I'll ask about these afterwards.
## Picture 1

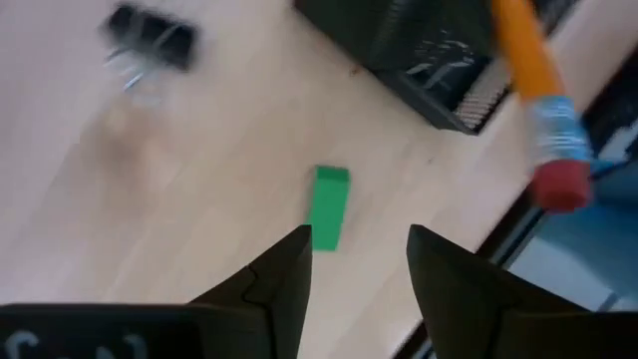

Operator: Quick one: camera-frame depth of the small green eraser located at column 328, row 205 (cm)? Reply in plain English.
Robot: Around 18.2 cm.
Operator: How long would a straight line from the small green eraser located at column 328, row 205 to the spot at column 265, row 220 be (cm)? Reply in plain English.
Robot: About 3.6 cm apart.
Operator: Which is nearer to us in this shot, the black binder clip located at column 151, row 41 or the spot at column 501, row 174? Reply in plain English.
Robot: It looks like the black binder clip located at column 151, row 41 is nearer.
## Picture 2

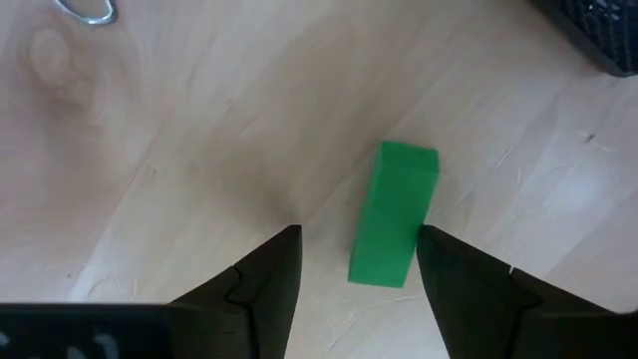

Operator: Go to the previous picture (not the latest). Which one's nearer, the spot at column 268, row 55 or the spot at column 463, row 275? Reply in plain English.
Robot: The nearer one is the spot at column 463, row 275.
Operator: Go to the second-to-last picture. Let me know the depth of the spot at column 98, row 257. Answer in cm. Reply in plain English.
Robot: That's 16.6 cm.
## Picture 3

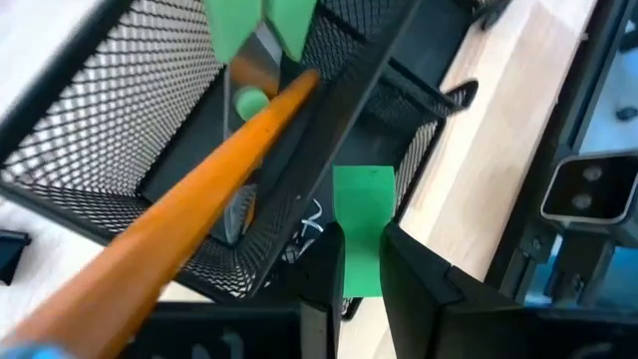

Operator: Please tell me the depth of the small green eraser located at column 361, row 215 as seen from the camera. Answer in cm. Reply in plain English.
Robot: 10.1 cm from the camera.
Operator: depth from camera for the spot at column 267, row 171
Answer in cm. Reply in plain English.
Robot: It's roughly 16.6 cm from the lens.
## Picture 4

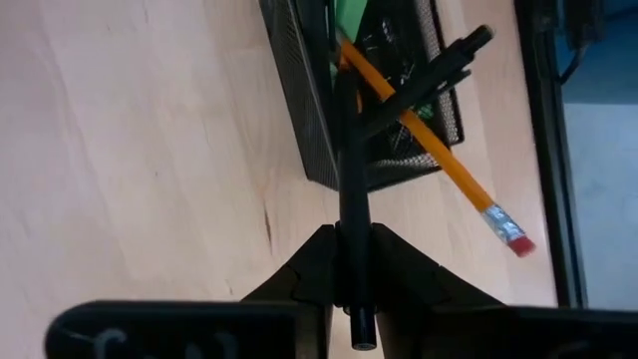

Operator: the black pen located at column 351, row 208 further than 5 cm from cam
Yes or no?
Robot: yes
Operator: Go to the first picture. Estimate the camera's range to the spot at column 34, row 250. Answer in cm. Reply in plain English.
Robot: 15.7 cm, roughly.
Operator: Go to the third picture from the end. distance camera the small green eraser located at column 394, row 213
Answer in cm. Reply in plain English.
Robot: Looks like 10.3 cm.
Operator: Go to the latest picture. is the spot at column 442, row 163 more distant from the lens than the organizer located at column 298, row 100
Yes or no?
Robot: no
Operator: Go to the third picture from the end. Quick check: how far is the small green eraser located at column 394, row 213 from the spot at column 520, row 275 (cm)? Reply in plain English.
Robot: Around 4.0 cm, point to point.
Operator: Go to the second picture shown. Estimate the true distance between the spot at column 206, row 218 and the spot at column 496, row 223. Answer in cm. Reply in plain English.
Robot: Around 10.2 cm, point to point.
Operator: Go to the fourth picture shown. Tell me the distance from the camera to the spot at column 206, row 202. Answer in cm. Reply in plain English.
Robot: 22.3 cm from the camera.
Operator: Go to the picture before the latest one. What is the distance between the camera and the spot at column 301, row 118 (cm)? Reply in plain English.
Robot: I'd estimate 17.4 cm.
